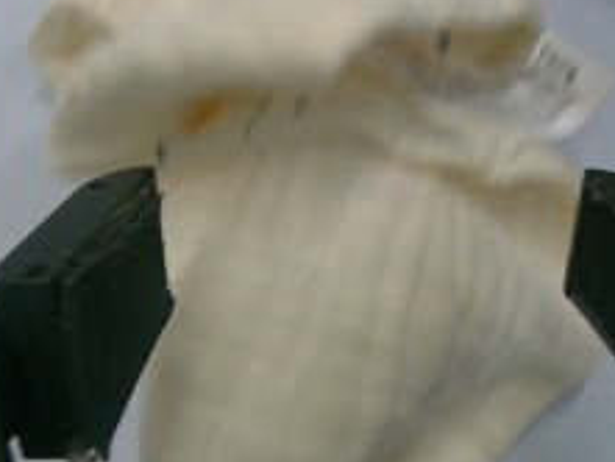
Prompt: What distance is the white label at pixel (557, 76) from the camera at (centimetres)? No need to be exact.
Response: about 19 centimetres

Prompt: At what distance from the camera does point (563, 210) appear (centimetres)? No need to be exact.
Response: about 15 centimetres

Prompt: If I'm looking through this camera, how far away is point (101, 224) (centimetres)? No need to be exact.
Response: about 8 centimetres

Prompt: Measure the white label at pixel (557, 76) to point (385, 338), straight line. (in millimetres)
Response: about 126 millimetres

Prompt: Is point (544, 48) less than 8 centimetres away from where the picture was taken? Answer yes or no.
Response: no

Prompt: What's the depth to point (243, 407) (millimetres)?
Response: about 101 millimetres

